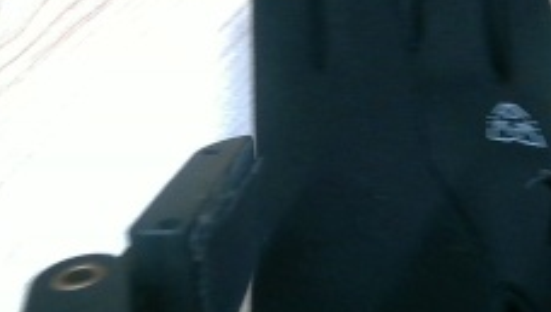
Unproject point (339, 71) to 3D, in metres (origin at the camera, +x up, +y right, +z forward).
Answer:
(0.026, 0.020, 0.164)

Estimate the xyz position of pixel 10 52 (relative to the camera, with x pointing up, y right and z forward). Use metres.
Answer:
(0.031, -0.078, 0.175)

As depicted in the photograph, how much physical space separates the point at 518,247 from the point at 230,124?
0.297ft

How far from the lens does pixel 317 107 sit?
158 millimetres

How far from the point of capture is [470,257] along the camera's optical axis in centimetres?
12.9

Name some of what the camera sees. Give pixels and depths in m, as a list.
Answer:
- glove [402, 119]: 0.156 m

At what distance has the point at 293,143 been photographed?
0.150 meters

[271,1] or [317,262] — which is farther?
[271,1]

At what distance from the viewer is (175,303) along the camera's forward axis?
7.8 centimetres

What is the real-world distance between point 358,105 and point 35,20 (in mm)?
104

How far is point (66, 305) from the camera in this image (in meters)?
0.071

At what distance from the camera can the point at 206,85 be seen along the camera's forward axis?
170 millimetres

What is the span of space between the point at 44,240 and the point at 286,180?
6.6cm

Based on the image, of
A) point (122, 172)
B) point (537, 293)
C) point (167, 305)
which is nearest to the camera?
point (167, 305)

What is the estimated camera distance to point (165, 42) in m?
0.177

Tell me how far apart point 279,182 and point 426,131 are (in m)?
0.048

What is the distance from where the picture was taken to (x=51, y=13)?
0.181 m

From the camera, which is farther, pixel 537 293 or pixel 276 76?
pixel 276 76
